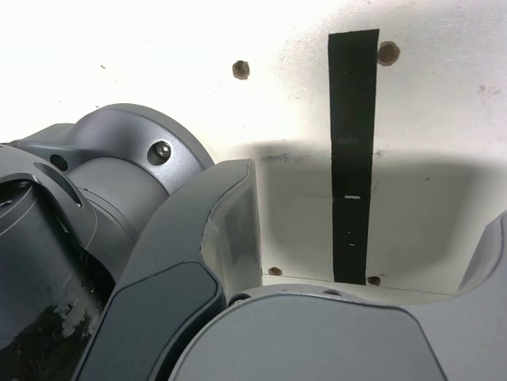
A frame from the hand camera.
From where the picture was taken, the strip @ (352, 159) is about 0.16 meters away.
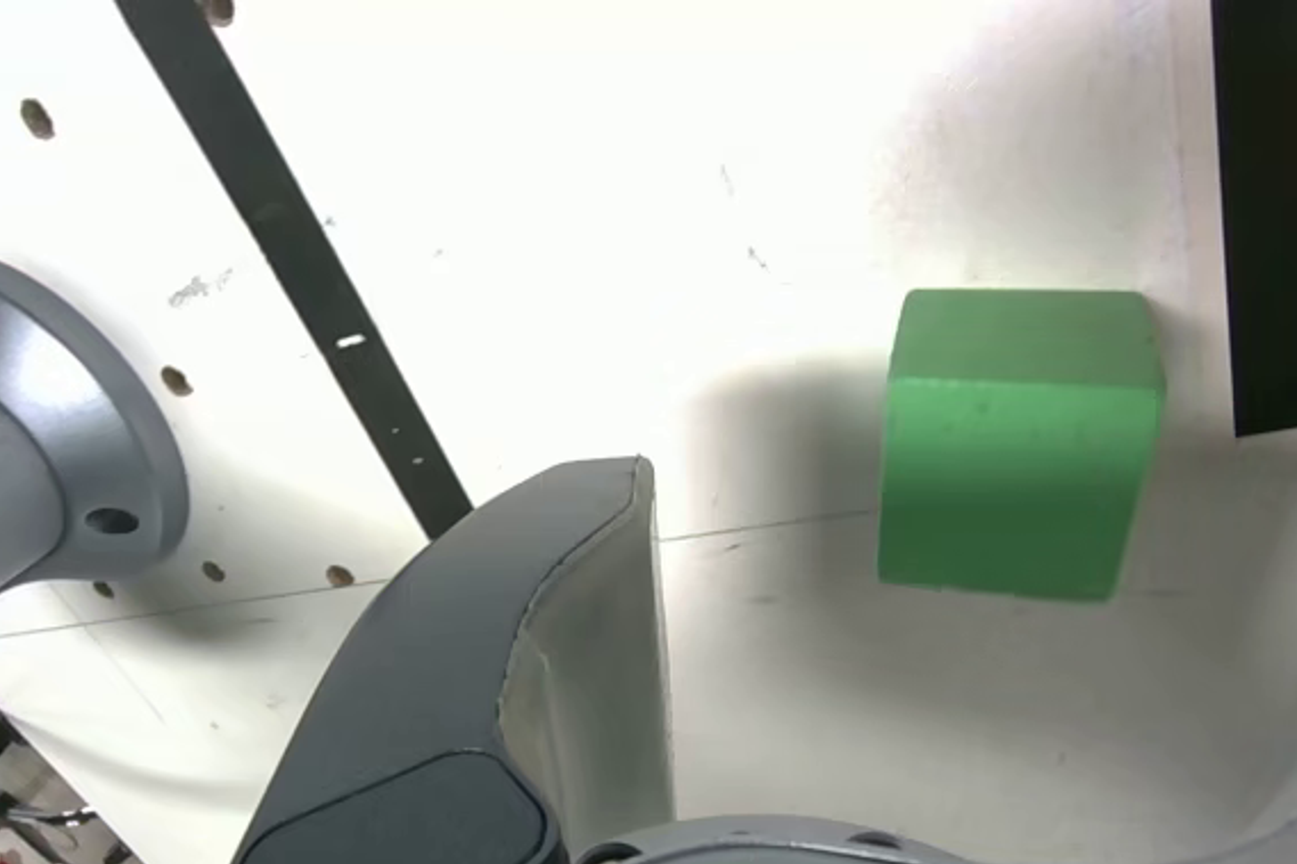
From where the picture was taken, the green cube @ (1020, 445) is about 0.14 meters away.
